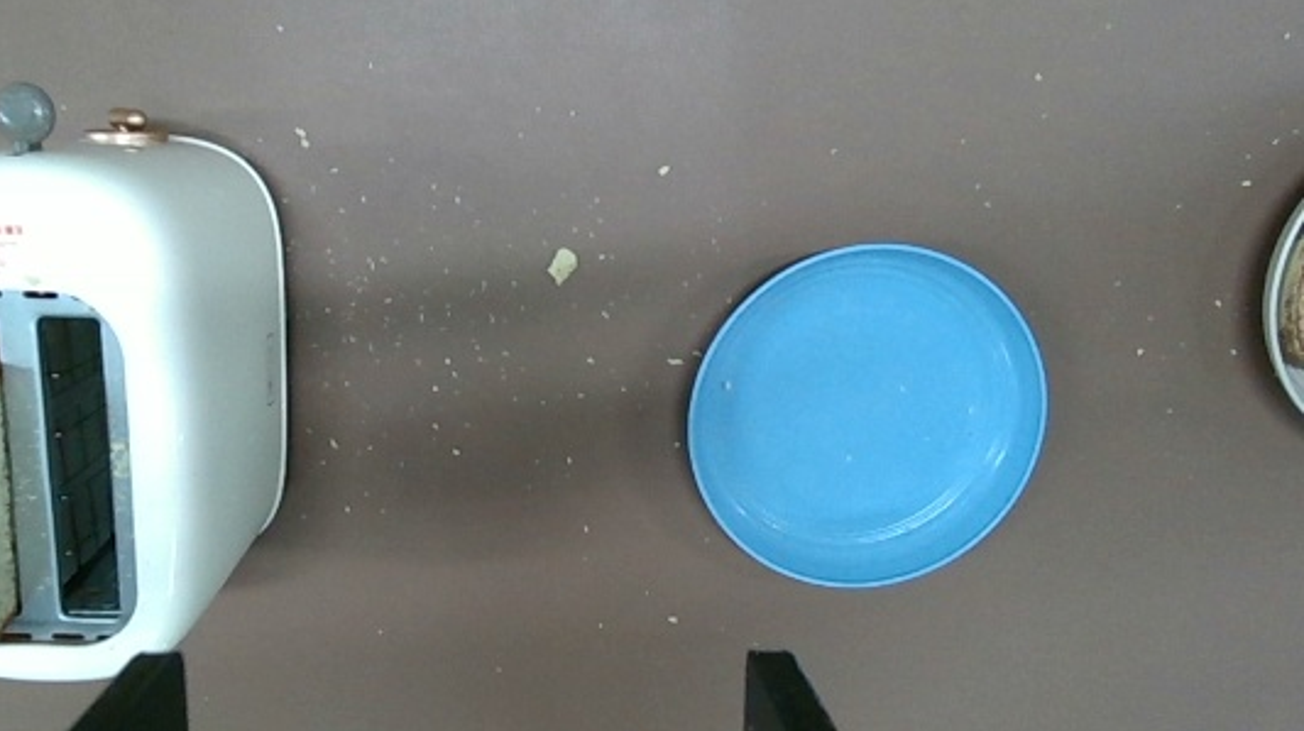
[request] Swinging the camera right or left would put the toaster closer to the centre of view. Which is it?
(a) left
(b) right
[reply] a
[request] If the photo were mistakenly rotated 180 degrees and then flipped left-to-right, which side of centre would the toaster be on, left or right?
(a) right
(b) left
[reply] b
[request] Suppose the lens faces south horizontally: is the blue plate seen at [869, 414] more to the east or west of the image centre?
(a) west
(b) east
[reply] a
